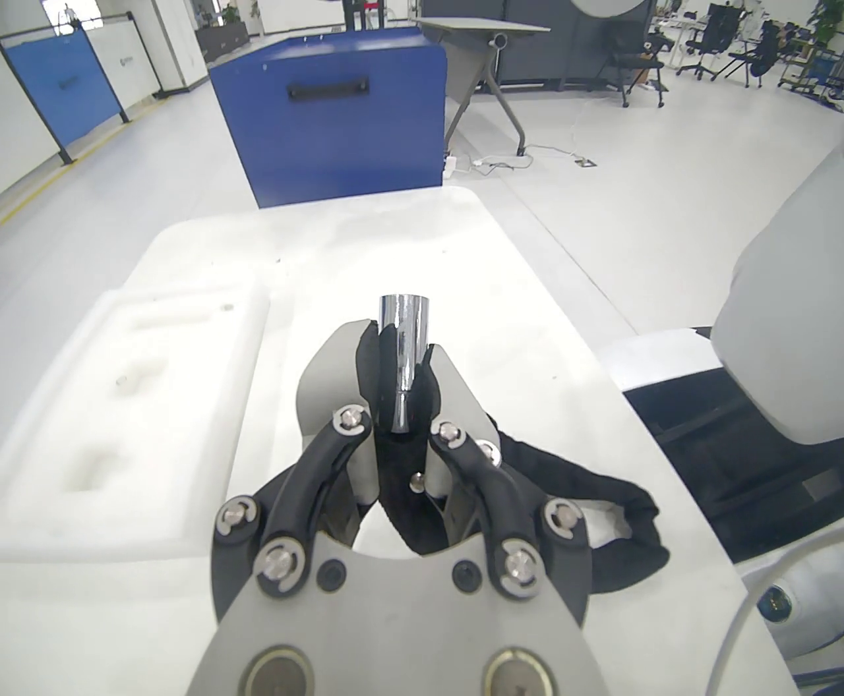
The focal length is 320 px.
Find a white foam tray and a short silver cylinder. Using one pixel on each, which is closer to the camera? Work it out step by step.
White foam tray: at (115, 460), depth ≈ 24.8 cm
Short silver cylinder: at (405, 312), depth ≈ 12.3 cm
Depths: 12.3 < 24.8
Closer to the camera: short silver cylinder
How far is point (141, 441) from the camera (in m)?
0.256
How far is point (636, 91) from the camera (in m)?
3.573
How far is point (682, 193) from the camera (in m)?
1.887
